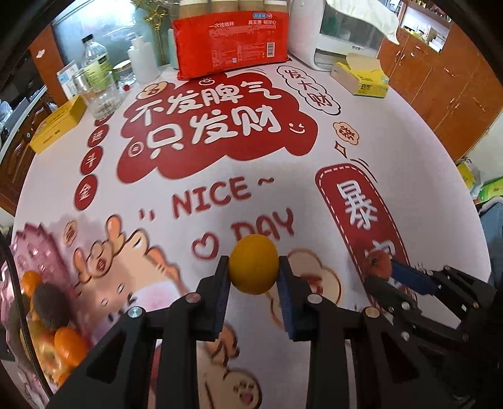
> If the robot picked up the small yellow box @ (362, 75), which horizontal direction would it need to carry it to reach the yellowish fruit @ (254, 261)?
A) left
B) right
A
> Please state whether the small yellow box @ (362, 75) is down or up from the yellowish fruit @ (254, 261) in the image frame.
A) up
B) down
A
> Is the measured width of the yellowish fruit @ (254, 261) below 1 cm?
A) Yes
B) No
B
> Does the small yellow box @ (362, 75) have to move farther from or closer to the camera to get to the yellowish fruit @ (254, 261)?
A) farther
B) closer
B
